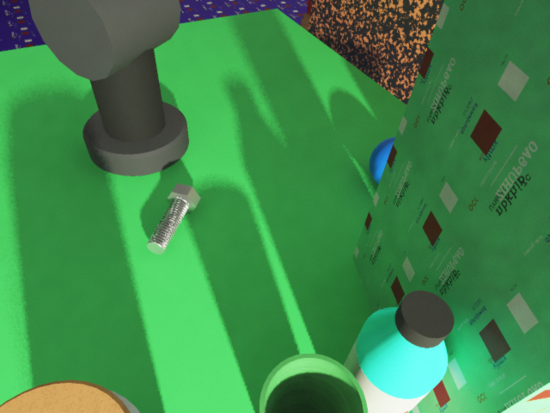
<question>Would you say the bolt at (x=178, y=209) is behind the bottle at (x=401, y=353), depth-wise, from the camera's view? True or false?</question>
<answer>true</answer>
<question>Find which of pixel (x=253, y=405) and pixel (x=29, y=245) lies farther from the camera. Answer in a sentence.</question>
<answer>My answer is pixel (x=29, y=245).</answer>
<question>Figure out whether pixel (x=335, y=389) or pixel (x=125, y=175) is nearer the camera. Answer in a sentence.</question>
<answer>Pixel (x=335, y=389) is closer.</answer>
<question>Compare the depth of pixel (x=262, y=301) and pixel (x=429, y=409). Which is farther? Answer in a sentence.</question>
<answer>It's pixel (x=262, y=301).</answer>
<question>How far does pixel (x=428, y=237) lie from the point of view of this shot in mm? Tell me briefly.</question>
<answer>Estimated at 276 millimeters.</answer>
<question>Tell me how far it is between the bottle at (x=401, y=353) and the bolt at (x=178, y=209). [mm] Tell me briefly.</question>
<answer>Best guess: 280 millimeters.</answer>
